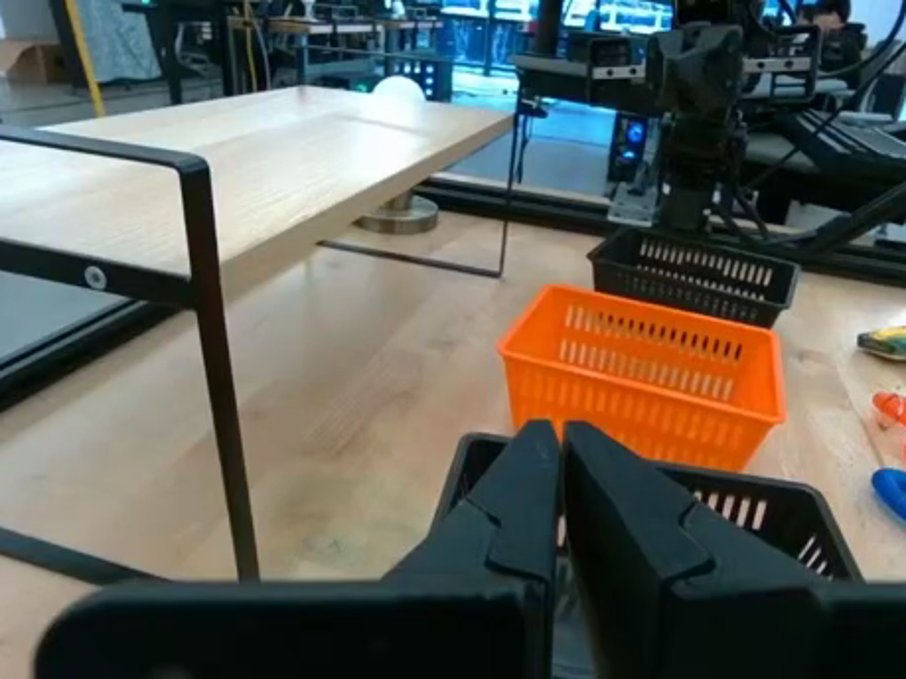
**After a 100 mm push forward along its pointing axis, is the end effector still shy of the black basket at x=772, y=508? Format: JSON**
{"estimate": true}

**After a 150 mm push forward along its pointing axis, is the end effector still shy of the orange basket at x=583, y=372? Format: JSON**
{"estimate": true}

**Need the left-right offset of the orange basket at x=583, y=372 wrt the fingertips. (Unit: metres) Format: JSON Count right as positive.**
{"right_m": 0.036}

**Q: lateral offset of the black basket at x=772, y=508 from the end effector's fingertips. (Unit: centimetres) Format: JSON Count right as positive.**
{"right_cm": 10.9}

